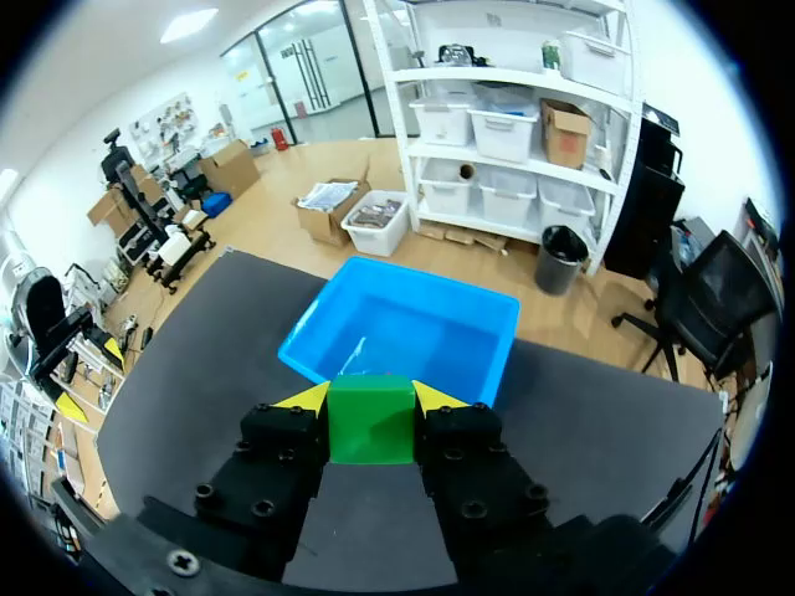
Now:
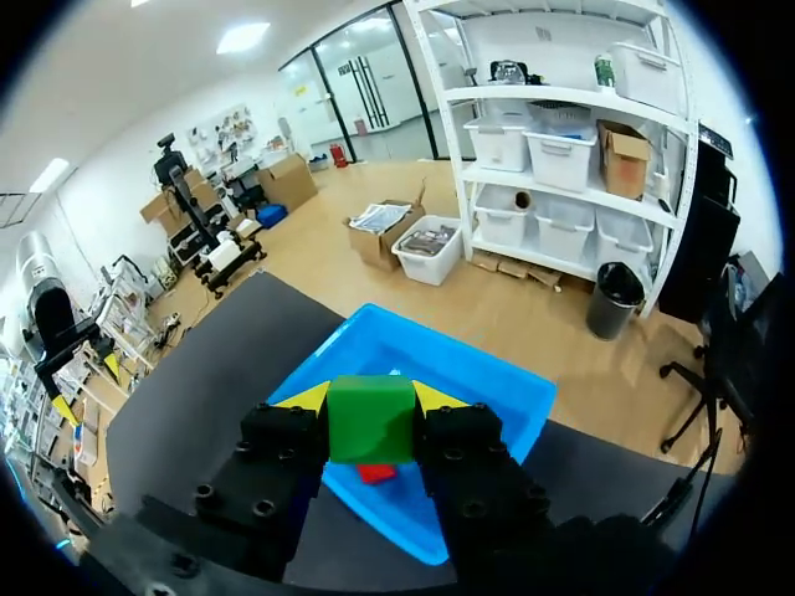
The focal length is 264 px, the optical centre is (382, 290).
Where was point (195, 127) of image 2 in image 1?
[137, 120]
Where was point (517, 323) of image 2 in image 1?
hidden
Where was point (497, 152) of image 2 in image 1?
[441, 128]
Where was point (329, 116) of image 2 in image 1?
[270, 99]
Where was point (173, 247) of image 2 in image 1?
[122, 248]
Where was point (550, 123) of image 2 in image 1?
[494, 101]
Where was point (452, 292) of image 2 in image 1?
[403, 261]
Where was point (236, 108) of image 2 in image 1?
[177, 98]
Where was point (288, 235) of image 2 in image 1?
[235, 222]
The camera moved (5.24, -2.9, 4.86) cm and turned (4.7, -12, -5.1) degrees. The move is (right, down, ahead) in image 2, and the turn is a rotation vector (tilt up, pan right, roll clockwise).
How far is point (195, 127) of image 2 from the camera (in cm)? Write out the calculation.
Match in image 1: (137, 120)
Lens distortion: too large to triangulate
Estimated depth ≈ 263.6 cm
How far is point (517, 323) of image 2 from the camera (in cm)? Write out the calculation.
Match in image 1: hidden, so can't triangulate
Estimated depth ≈ 109.1 cm
